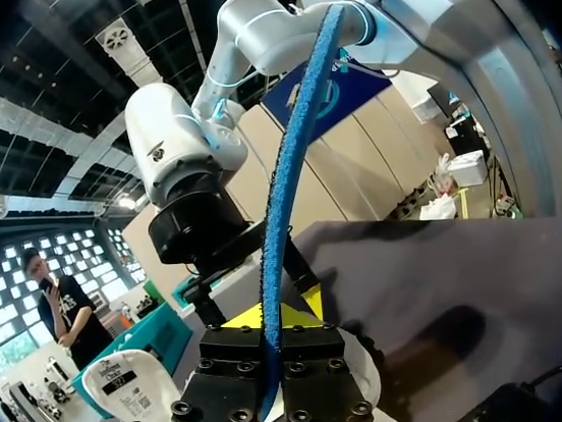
Who is nearer to the camera, the spot at pixel (350, 112) or the insole @ (290, 176)?
1: the insole @ (290, 176)
2: the spot at pixel (350, 112)
=> 1
Who is nearer to the camera, the spot at pixel (191, 337) or the spot at pixel (111, 105)?
1: the spot at pixel (191, 337)
2: the spot at pixel (111, 105)
=> 1
Who is nearer to the camera, the spot at pixel (188, 333) or the spot at pixel (336, 296)?
1: the spot at pixel (336, 296)
2: the spot at pixel (188, 333)
=> 1
Who is nearer to the camera, the spot at pixel (141, 217) or the spot at pixel (118, 143)?
1: the spot at pixel (118, 143)
2: the spot at pixel (141, 217)
=> 2
In three-dimensional space, how far apart are the spot at pixel (188, 333) and the insole @ (290, 176)?
1: 28.3 inches
2: 55.8 inches
=> 1
